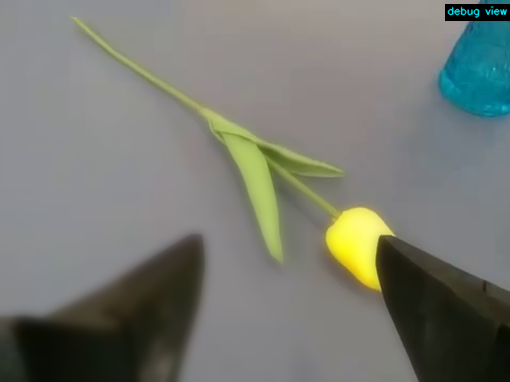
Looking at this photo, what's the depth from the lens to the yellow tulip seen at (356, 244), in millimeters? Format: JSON {"estimate_mm": 181}
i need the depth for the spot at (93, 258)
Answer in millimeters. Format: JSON {"estimate_mm": 206}
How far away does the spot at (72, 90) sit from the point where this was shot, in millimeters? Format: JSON {"estimate_mm": 277}
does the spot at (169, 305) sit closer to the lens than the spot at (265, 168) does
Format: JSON {"estimate": true}
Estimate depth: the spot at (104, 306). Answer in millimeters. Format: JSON {"estimate_mm": 63}
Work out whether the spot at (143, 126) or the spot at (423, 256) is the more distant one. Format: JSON {"estimate": "spot at (143, 126)"}
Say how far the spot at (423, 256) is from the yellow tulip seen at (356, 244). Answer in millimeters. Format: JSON {"estimate_mm": 94}
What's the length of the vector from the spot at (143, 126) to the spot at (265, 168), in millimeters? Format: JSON {"estimate_mm": 106}
